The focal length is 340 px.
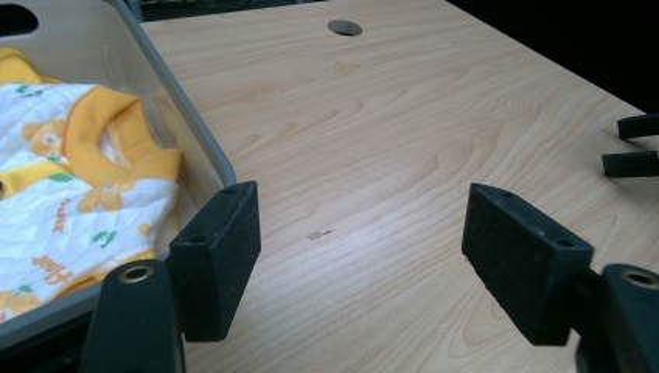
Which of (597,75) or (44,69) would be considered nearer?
(44,69)

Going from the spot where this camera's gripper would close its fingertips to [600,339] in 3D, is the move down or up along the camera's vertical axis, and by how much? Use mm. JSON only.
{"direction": "down", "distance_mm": 20}

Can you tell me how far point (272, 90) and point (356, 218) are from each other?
0.561 ft

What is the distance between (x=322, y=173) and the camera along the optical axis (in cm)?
28.1

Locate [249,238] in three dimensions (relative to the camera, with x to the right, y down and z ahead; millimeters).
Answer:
(-22, 14, 91)

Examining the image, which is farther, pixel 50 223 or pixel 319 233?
pixel 319 233

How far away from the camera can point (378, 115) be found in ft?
1.131

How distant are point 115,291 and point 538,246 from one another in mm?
83

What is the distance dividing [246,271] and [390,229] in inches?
7.10

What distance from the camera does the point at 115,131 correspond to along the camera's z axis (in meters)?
0.250

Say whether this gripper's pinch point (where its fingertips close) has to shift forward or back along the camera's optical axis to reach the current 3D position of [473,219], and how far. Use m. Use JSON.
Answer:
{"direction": "back", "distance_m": 0.018}

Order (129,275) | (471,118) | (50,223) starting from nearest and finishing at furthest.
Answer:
(129,275)
(50,223)
(471,118)

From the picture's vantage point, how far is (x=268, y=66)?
0.375 meters

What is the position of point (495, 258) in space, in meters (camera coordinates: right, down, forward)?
(0.042, 0.018, 0.085)

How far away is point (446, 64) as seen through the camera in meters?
0.437

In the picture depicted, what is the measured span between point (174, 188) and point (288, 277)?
0.089 m

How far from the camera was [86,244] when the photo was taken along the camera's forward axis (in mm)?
172

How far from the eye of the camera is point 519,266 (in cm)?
7.6

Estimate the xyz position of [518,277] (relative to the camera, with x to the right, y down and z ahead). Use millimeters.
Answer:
(43, 21, 77)

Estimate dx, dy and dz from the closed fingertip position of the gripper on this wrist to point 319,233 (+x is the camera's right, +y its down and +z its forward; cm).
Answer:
(-1.7, 2.6, 12.9)

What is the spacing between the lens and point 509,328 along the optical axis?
0.715 ft

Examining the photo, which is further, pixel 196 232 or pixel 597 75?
pixel 597 75

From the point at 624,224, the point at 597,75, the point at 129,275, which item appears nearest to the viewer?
the point at 129,275

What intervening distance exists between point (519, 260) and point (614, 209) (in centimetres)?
31.8

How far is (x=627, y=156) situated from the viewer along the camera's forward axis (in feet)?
1.026

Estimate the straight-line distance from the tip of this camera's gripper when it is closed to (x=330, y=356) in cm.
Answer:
11.8

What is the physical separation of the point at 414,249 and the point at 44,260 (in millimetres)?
219
